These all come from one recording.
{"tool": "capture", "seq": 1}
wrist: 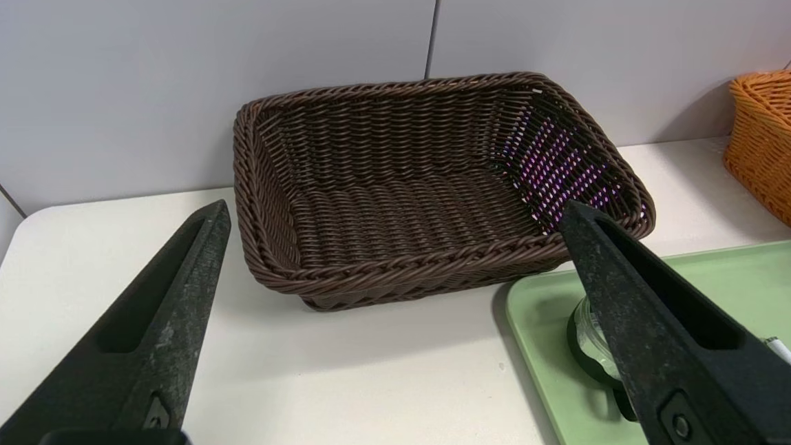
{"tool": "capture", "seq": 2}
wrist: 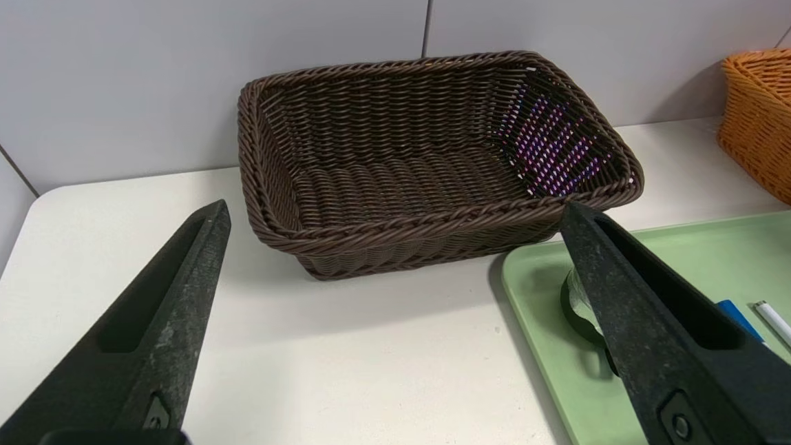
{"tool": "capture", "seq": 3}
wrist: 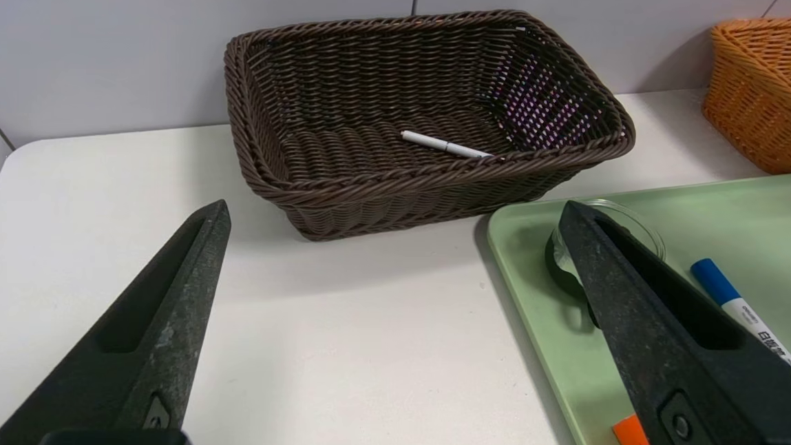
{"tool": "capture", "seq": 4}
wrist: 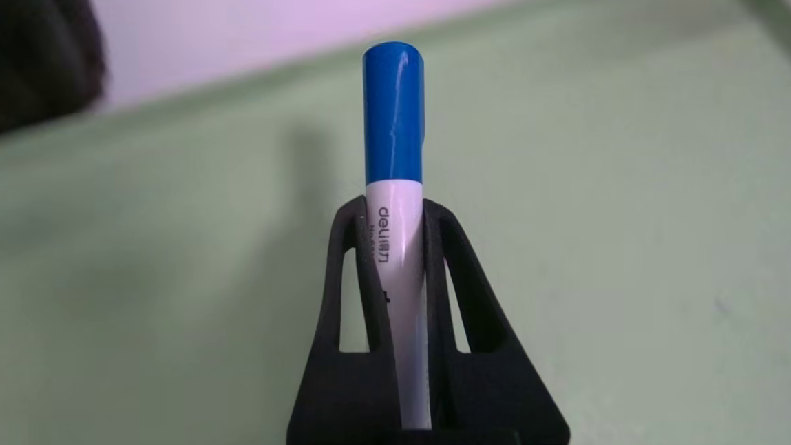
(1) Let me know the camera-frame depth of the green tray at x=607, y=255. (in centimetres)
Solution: approximately 17.2 centimetres
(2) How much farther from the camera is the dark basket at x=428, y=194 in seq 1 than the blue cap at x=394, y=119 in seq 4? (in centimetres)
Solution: 32.8 centimetres
